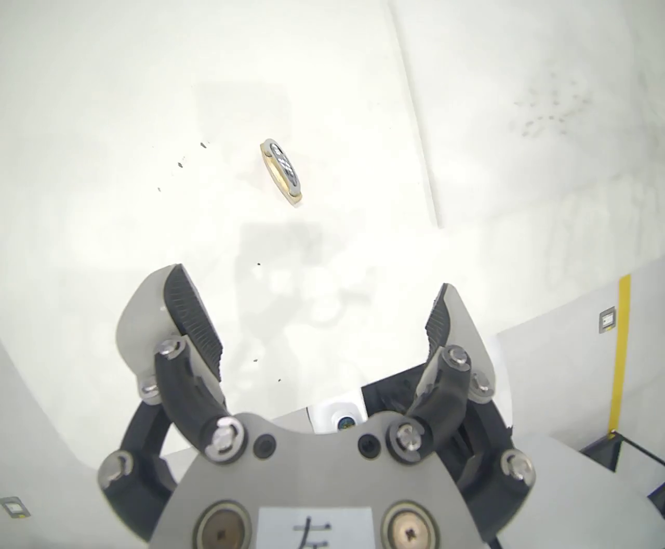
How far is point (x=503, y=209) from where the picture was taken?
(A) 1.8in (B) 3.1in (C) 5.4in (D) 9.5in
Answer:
(D) 9.5in
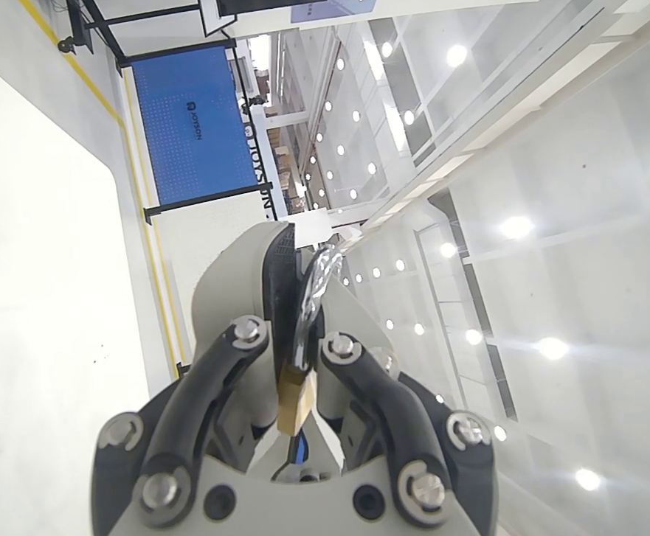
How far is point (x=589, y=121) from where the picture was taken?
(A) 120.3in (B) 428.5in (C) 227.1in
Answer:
(C) 227.1in
